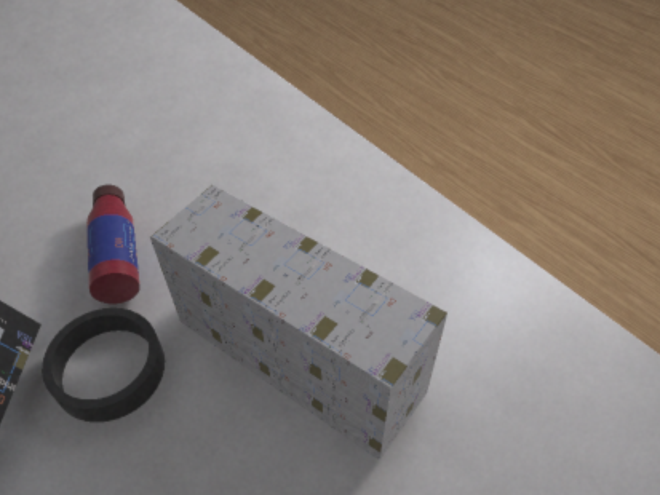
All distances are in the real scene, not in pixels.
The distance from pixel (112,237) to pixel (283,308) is 215 millimetres.
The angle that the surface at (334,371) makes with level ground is 90 deg.
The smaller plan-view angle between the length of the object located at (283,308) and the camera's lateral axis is 36 deg.
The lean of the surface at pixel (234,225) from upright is 90 deg.
